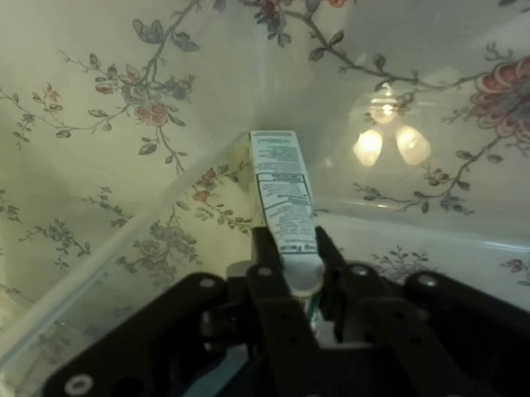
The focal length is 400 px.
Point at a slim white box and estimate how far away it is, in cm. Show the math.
Position in the image: (285, 204)
Edge pixels: (263, 217), (311, 208)
Apparent size = √((311 − 263)² + (217 − 208)²) = 49 px
True size ≈ 1.9 cm
Depth = focal length × true size / apparent size = 400 × 1.9 / 49 = 15.5 cm
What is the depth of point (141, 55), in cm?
20.6
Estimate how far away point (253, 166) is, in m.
0.18
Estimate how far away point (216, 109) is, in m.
0.21
